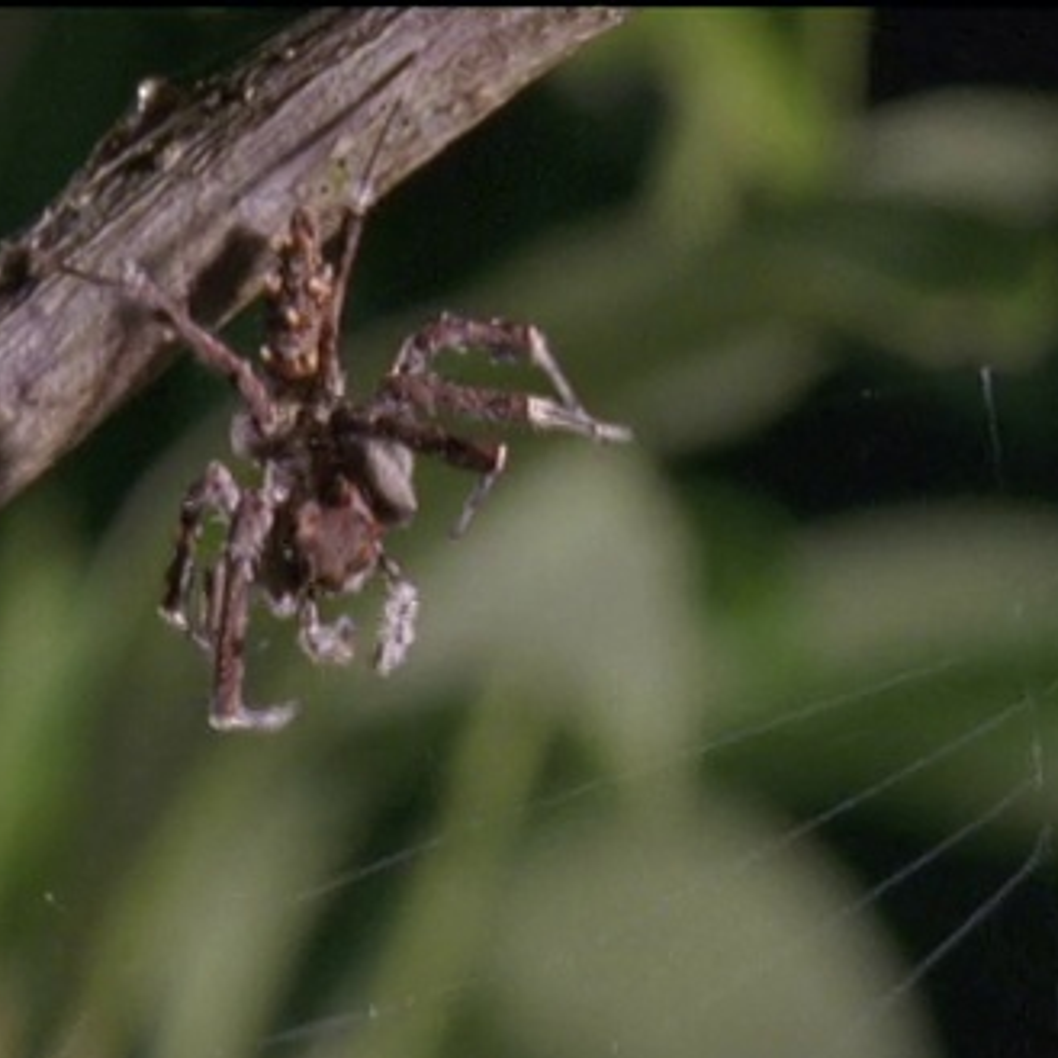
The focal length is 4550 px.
what's the real distance the spot at x=175, y=860 to the spot at x=284, y=548
Report lengths in metres. Roughly is fine. Answer: The distance is about 0.03 metres.
what's the real distance the spot at x=1, y=638 to the jumping spider at pixel x=329, y=464
Report lengths in metres. Roughly is fine. Answer: The distance is about 0.03 metres.
Depth to the jumping spider at pixel x=329, y=464, please. Report lengths in metres. Roughly is fine. Answer: About 0.14 metres from the camera.
Find the distance between the spot at x=284, y=548 and the camera. Report lengths in metres. Roughly is fine. Answer: The depth is 0.14 metres.
Need depth of the spot at x=172, y=291 from the camera. Report lengths in metres. Roughly is fine. Answer: It's 0.11 metres away.
Range to the spot at x=175, y=860 (metres)? Roughly is fine. Answer: Its depth is about 0.16 metres.
please estimate depth for the spot at x=1, y=638
Report lengths in metres. Roughly is fine. Answer: The spot at x=1, y=638 sits about 0.17 metres away.
